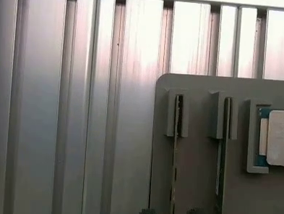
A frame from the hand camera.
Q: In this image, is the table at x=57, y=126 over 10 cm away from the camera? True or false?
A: true
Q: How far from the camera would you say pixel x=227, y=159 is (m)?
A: 0.225 m
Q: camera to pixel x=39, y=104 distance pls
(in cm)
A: 23.6 cm
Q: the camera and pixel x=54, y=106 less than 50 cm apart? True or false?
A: true
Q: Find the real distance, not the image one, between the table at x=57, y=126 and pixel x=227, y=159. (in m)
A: 0.141 m
